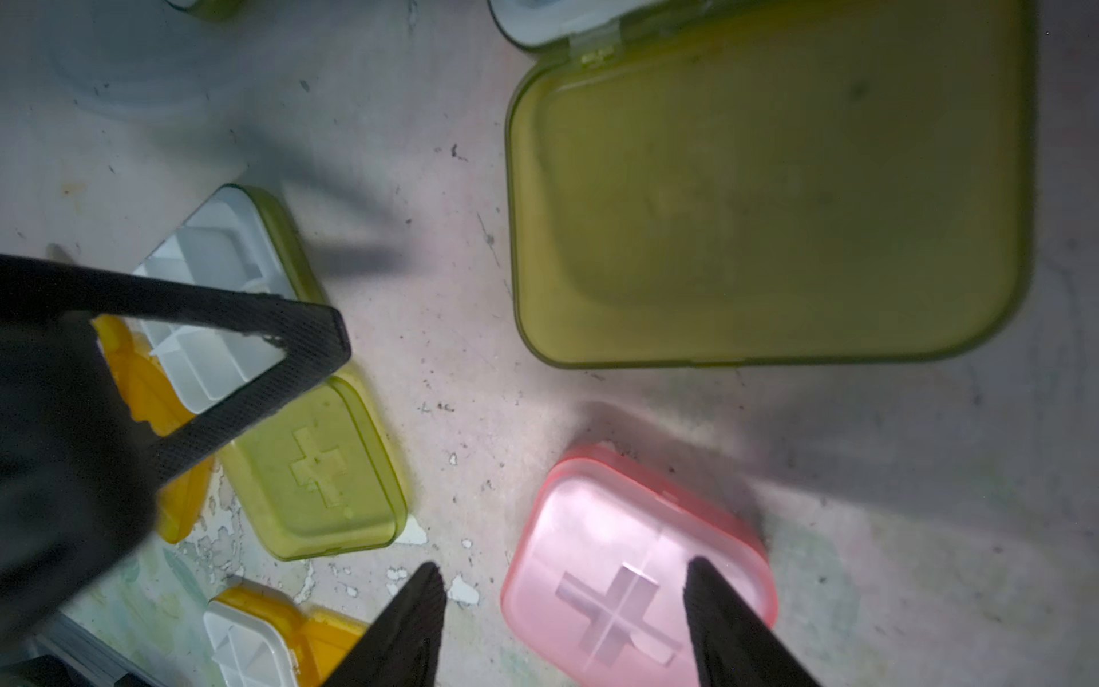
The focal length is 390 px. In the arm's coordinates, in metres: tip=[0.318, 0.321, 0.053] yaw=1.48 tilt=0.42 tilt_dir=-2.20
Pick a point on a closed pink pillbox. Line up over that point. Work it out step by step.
Closed pink pillbox: pixel (595, 530)
Going straight down, the gripper lands at: (582, 518)
Error right in the picture ≈ 0.004 m
Error up in the picture ≈ -0.003 m
Picture right, in the arm's axes = (cos(yaw), sin(yaw)) = (cos(1.48), sin(1.48)) = (0.091, 0.996)
Picture up, in the arm's axes = (-sin(yaw), cos(yaw)) = (-0.996, 0.091)
Move = error right * picture right + error up * picture up = 0.004 * (0.091, 0.996) + (-0.003) * (-0.996, 0.091) = (0.003, 0.004) m
Goal = tip + move = (0.318, 0.321) + (0.003, 0.004) = (0.321, 0.325) m
Distance to move = sqrt(0.003^2 + 0.004^2) = 0.005 m
Lined up to begin with (within 0.02 m)? 0.005 < 0.02, so yes
